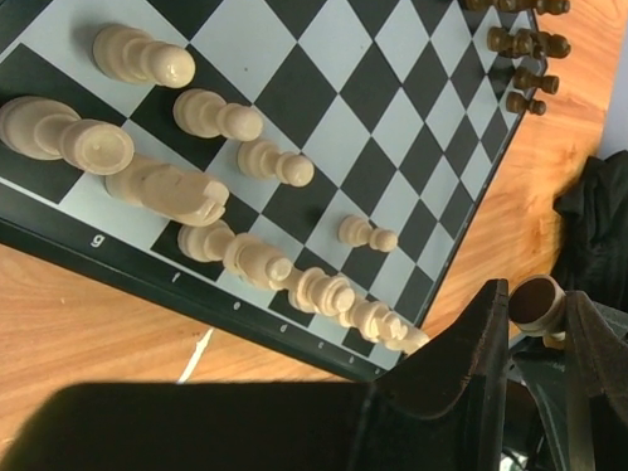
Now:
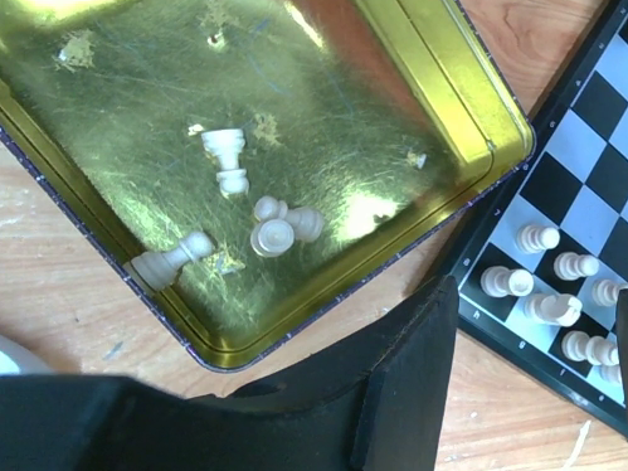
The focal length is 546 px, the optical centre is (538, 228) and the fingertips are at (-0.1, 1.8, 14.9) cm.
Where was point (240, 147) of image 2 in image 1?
out of view
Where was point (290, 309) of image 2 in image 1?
out of view
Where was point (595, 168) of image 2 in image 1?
out of view
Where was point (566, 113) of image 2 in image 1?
out of view
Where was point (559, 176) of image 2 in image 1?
out of view
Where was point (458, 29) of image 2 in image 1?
out of view
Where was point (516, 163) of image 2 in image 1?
out of view
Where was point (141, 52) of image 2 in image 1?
out of view
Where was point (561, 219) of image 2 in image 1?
[196, 29]
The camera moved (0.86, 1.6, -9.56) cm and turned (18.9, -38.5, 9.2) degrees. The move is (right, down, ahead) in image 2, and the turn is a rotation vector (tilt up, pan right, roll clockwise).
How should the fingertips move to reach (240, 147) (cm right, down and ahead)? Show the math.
Same point in image 1: out of view, so can't triangulate
Depth: about 23.4 cm
Right of the camera = (x - centre x) * depth / focal length = (240 - 538) * 23.4 / 546 = -12.8 cm
Down from the camera = (y - centre y) * depth / focal length = (147 - 228) * 23.4 / 546 = -3.5 cm
From the fingertips = (right, down, depth) - fingertips = (-12.8, -3.5, 23.4) - (-0.1, 1.8, 14.9) = (-12.7, -5.3, 8.5) cm
Between the fingers? no
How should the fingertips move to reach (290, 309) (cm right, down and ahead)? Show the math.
Same point in image 1: out of view, so can't triangulate
Depth: about 24.9 cm
Right of the camera = (x - centre x) * depth / focal length = (290 - 538) * 24.9 / 546 = -11.3 cm
Down from the camera = (y - centre y) * depth / focal length = (309 - 228) * 24.9 / 546 = 3.7 cm
From the fingertips = (right, down, depth) - fingertips = (-11.3, 3.7, 24.9) - (-0.1, 1.8, 14.9) = (-11.2, 1.9, 10.0) cm
Between the fingers? no
